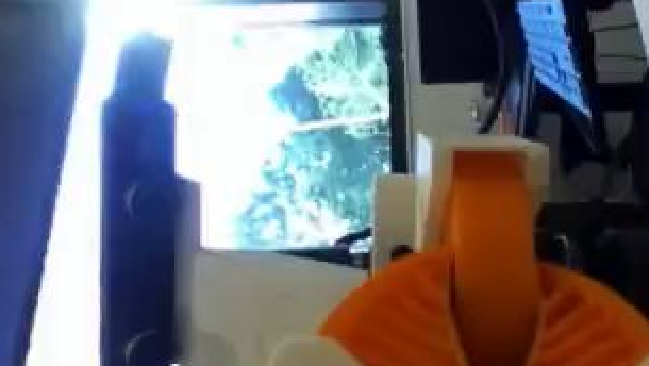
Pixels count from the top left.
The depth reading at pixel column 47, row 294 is two hundred forty-four centimetres.
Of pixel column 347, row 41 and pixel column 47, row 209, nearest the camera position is pixel column 47, row 209.
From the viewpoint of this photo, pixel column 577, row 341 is thirteen centimetres away.
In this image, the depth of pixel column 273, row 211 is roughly two hundred sixty-nine centimetres.
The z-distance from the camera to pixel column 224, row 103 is two hundred eighty-four centimetres.
